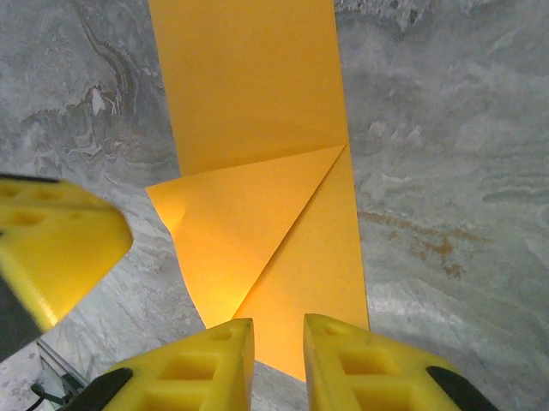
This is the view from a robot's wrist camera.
Operator: distance from camera to the point at <277, 75> (inches)? Round it.
Robot: 5 in
Operator: Tell me how far into the scene the point at <227, 233> sits, measured from the camera. (in inches) Round it.
Robot: 6 in
Operator: Can you see whether the point at <221, 252> or the point at <134, 374> is farther from the camera?
Robot: The point at <221, 252>
Operator: Give me the direct distance from the point at <393, 103> to the point at <227, 233>. (in inches) Round it.
Robot: 4 in
Operator: Depth to the point at <34, 305>, please. (in inches) Round it.
Robot: 4 in
Operator: Taking depth into account, what's the distance between the point at <221, 252> and the point at <134, 374> (inches)? Round it.
Robot: 4 in
